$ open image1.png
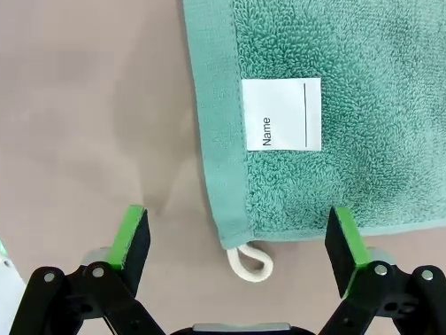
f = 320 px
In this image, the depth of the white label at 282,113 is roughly 0.130 m.
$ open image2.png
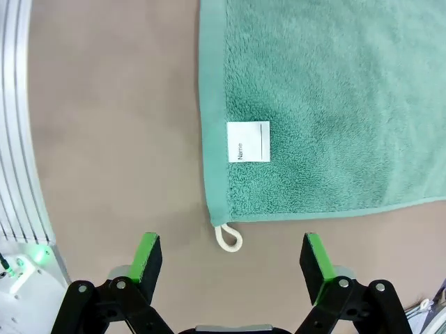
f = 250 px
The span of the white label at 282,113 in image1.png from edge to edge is 0.032 m.
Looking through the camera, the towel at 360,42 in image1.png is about 0.117 m away.
